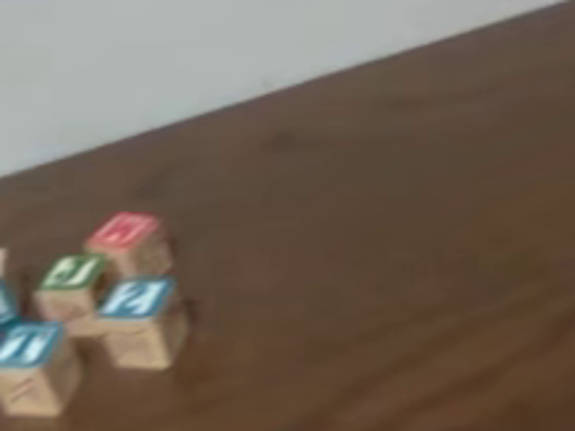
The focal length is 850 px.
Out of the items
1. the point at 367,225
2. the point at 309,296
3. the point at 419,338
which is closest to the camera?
the point at 419,338

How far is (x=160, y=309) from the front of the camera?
0.376 m

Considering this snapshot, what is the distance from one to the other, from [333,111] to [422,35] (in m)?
0.106

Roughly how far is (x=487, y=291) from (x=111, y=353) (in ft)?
0.566

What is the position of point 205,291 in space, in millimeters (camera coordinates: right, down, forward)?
(-43, 38, 429)

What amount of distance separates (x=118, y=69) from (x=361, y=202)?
0.219 metres

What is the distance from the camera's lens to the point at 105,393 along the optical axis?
1.242 feet

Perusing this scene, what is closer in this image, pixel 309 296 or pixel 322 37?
pixel 309 296

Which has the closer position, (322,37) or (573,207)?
(573,207)

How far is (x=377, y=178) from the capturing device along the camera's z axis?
0.486 metres

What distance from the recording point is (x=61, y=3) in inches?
21.93

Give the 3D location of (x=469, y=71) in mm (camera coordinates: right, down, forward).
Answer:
(113, -93, 576)

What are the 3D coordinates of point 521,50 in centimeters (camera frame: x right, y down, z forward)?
(14.7, -10.6, 58.4)

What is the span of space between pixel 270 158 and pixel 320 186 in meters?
0.055

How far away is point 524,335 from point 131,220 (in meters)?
0.199

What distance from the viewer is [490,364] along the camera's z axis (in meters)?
0.350

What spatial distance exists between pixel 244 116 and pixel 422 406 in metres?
0.307

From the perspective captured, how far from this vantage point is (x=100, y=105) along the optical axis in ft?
1.962

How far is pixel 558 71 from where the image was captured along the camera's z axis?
54.8cm

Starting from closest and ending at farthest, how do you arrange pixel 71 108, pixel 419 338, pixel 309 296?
pixel 419 338
pixel 309 296
pixel 71 108

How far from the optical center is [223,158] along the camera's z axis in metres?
0.549

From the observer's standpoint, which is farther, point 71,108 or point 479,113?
point 71,108

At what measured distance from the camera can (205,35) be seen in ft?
1.943
